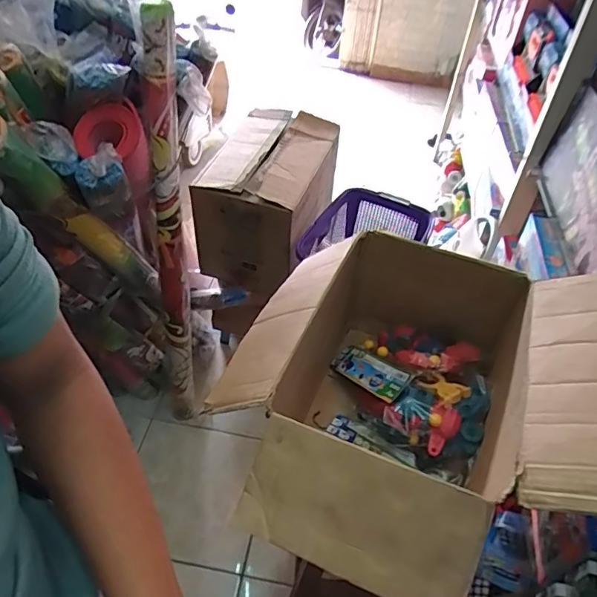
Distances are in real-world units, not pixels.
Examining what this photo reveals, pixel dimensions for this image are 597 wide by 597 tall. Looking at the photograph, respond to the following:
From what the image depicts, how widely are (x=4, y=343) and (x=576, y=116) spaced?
1046mm

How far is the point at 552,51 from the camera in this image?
1.228 m

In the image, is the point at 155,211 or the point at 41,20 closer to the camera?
the point at 41,20

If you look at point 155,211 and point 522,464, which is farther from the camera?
point 155,211

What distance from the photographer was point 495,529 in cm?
114.6

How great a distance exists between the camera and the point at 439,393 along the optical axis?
2.680ft

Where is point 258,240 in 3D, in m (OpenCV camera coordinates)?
(-0.107, -0.157, 1.377)

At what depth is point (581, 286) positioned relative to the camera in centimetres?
74.9

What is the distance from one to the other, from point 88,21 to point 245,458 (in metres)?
1.263

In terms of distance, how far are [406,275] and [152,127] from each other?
0.578 m

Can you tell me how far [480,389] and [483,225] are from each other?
63.5cm

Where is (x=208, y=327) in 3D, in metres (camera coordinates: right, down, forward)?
(-0.326, 0.106, 1.843)

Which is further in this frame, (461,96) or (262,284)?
(461,96)

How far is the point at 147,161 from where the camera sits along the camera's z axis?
3.374 ft

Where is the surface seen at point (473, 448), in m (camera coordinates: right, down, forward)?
(0.270, 0.231, 0.788)

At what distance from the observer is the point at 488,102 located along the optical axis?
1823 millimetres

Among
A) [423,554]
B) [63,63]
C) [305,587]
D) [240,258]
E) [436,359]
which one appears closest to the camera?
[423,554]

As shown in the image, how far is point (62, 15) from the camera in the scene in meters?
1.085

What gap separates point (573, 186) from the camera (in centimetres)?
95.5

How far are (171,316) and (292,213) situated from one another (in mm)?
450

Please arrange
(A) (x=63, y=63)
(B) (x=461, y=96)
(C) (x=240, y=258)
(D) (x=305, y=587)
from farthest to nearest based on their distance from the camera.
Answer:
(B) (x=461, y=96)
(C) (x=240, y=258)
(D) (x=305, y=587)
(A) (x=63, y=63)

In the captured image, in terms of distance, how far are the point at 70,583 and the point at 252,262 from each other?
1.076 meters

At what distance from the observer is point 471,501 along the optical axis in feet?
1.826
